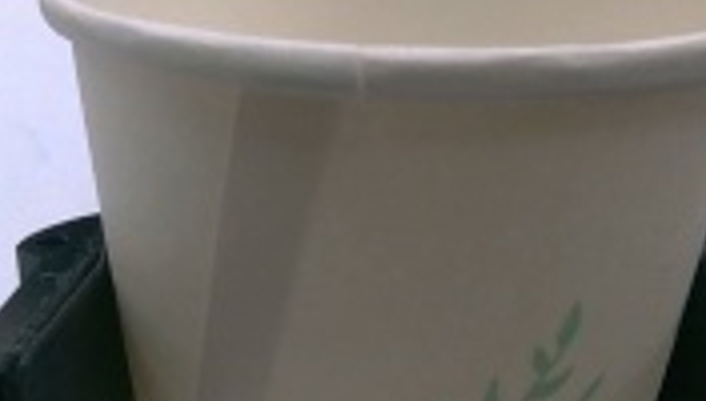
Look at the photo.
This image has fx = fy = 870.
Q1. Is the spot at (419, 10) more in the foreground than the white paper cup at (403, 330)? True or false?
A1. false

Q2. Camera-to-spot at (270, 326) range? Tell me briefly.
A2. The spot at (270, 326) sits about 71 millimetres away.

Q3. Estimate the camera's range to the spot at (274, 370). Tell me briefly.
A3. 73 millimetres.

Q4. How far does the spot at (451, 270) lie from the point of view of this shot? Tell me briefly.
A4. Roughly 67 millimetres.

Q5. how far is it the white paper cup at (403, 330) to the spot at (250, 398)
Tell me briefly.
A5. Looks like 16 millimetres.

